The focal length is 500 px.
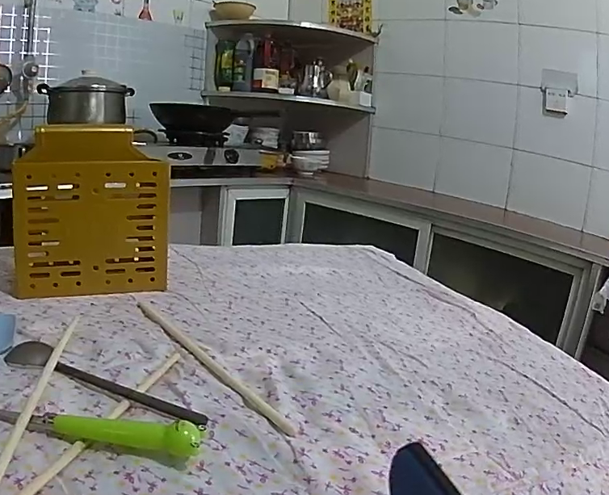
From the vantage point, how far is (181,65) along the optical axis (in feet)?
6.555

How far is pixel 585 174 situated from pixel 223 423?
1.805m

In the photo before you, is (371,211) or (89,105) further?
(371,211)

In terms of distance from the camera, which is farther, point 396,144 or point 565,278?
point 396,144

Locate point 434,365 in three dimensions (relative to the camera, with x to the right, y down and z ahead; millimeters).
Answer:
(108, 91, 387)

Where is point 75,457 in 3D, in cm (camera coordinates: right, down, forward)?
(-11.3, 10.7, 21.7)

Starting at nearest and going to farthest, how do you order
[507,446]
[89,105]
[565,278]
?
[507,446] → [565,278] → [89,105]

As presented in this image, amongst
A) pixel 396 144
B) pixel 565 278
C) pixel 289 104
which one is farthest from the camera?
pixel 289 104

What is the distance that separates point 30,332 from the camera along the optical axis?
337 mm

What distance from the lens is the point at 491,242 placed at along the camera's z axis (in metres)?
1.339

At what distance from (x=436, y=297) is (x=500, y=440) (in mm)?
276

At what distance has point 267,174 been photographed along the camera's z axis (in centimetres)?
175.2

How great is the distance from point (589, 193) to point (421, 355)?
5.272 ft

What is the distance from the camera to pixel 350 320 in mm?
457

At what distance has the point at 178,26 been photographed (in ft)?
6.355

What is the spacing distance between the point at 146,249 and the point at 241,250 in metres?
0.214

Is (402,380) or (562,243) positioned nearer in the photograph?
(402,380)

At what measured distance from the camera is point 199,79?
2.090m

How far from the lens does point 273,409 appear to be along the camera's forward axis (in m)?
0.287

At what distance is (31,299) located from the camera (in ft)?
1.349

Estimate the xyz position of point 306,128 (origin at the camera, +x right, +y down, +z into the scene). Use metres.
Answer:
(0.026, -0.585, 2.426)

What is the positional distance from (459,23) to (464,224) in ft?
3.306

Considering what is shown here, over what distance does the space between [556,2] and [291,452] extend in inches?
78.58
